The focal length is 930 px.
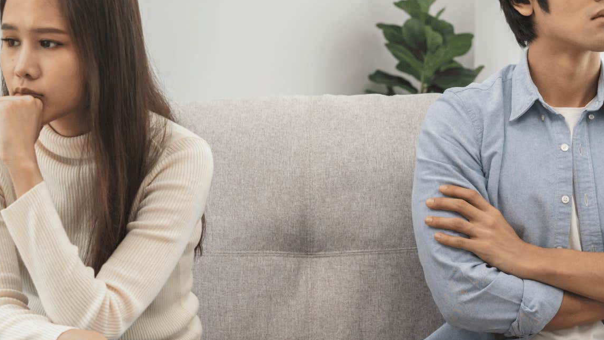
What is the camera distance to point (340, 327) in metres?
1.93

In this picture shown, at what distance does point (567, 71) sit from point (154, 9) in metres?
2.02

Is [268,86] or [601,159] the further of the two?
[268,86]

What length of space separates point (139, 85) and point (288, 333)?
2.15 feet

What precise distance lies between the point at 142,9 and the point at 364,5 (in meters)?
0.97

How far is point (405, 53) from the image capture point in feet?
12.1

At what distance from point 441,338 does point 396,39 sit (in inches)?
85.7

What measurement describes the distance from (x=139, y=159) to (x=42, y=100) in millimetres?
177

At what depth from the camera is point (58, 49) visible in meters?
1.48

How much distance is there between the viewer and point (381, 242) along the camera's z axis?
1.96m

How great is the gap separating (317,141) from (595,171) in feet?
1.94

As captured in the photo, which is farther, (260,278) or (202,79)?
(202,79)

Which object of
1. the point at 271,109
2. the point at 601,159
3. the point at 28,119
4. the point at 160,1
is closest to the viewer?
the point at 28,119

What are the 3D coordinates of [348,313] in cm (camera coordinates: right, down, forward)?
(10, 30, 194)

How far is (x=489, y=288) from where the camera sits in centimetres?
161

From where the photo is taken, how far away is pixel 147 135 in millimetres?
1560

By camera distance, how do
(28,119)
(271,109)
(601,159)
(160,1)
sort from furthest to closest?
(160,1) → (271,109) → (601,159) → (28,119)

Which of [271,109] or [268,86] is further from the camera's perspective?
[268,86]

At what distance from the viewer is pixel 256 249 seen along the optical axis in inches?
77.1

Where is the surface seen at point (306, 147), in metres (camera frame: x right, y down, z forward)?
(0.01, -0.05, 2.01)

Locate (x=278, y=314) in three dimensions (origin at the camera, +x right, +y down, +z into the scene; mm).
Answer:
(-49, 300, 1941)

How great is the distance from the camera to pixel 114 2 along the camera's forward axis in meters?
1.52

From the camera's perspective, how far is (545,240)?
5.66 ft
